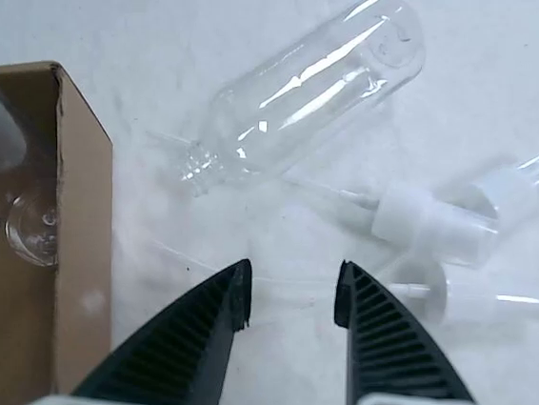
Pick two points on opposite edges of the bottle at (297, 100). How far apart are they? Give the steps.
Real size ≈ 14.2 cm
Edges: (179, 175), (418, 24)
Size in pixels = √((418 − 179)² + (175 − 24)²) = 283 px
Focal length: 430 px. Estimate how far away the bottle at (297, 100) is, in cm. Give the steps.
Depth = focal length × real size ÷ size in pixels = 430 × 14.2 ÷ 283 = 21.6 cm
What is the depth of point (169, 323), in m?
0.105
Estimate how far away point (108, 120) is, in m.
0.209
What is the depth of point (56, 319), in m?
0.122
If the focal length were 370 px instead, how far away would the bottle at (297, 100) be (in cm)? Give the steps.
Depth = focal length × real size ÷ size in pixels = 370 × 14.2 ÷ 283 = 18.6 cm
